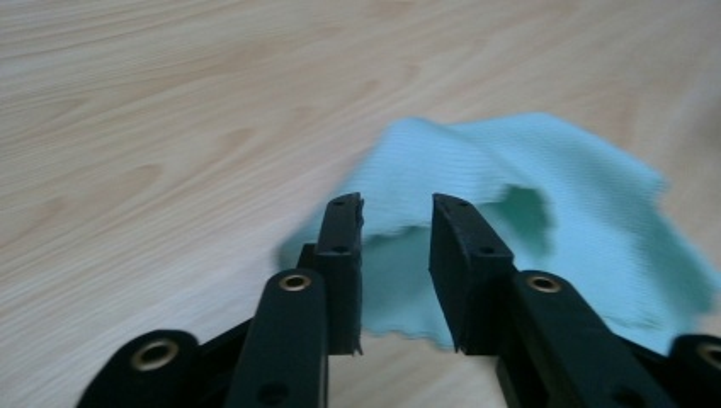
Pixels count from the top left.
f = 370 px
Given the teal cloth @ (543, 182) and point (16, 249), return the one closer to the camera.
Point (16, 249).
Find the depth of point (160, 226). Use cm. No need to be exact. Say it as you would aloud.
Seventeen centimetres.
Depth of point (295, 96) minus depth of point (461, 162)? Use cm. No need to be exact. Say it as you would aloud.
Five centimetres.
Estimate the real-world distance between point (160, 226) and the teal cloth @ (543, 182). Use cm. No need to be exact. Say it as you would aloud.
Nineteen centimetres.
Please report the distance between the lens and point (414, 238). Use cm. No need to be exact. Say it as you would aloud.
Seventeen centimetres.
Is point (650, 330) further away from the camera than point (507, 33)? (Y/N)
N.
